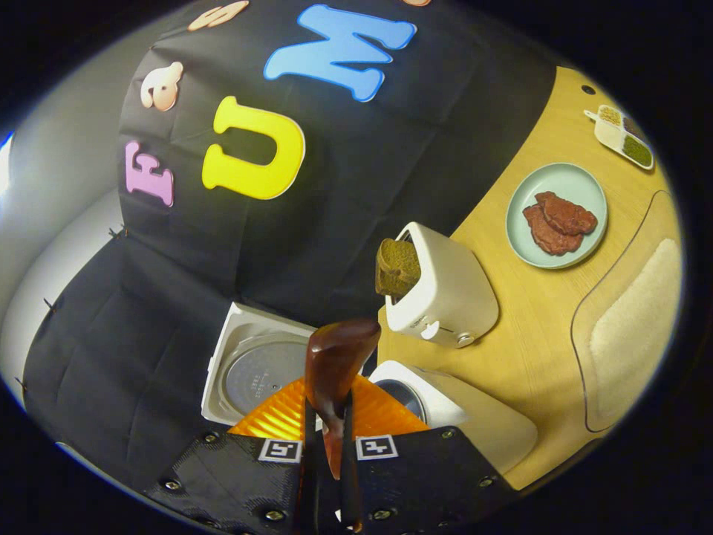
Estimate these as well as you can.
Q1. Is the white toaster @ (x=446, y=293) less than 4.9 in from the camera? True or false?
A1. False.

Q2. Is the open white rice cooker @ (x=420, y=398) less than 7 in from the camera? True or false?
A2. False.

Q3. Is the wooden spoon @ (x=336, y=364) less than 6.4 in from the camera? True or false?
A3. True.

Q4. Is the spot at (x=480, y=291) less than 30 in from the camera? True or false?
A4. True.

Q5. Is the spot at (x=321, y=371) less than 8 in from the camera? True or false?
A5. True.

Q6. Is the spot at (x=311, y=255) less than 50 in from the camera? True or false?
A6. True.

